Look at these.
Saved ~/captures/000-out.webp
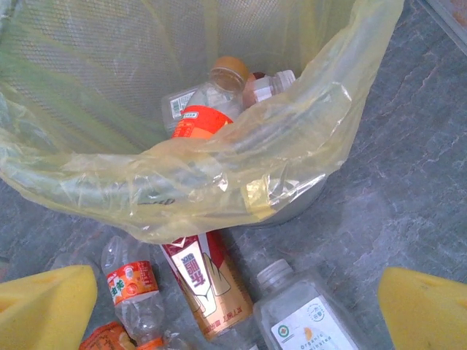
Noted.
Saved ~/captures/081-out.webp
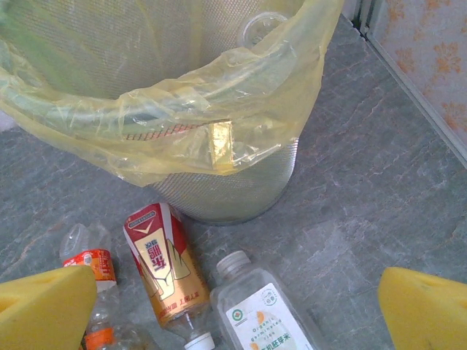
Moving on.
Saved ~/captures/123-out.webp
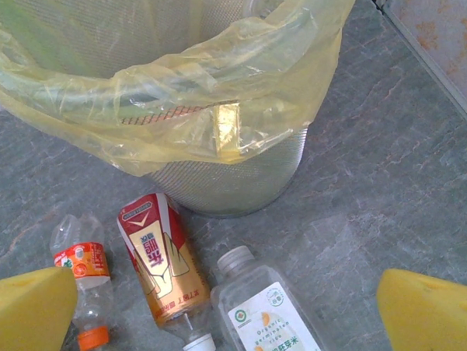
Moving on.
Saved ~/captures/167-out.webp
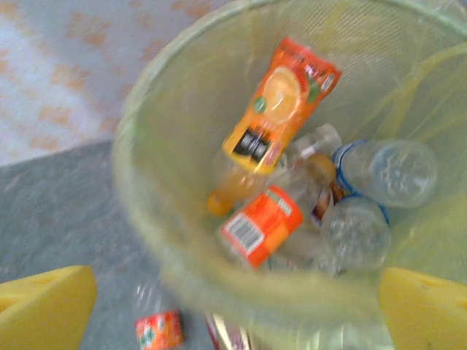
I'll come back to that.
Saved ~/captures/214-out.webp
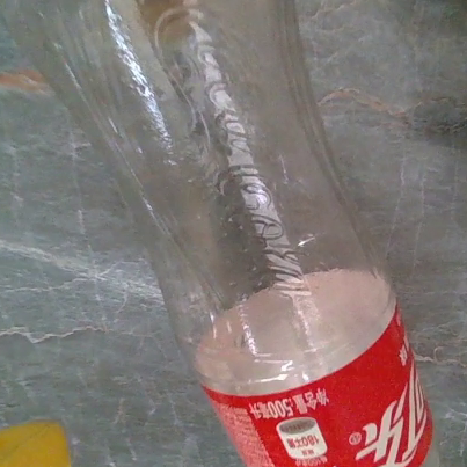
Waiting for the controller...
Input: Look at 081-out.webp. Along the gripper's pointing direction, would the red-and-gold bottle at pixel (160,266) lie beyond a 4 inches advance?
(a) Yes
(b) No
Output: (a) Yes
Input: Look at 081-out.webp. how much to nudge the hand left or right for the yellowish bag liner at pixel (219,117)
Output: Left 0.4 inches
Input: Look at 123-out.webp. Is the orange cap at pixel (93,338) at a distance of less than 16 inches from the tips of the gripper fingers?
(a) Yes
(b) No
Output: (a) Yes
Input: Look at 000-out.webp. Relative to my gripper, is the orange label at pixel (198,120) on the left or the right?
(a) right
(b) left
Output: (b) left
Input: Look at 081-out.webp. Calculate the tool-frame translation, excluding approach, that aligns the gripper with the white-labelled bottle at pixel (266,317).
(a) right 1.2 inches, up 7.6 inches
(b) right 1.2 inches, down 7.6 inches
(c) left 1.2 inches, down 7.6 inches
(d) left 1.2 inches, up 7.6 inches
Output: (b) right 1.2 inches, down 7.6 inches
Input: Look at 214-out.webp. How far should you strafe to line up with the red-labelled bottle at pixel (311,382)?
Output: Right 0.3 inches
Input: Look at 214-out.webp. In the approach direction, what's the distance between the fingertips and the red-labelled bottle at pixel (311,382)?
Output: 0.6 inches
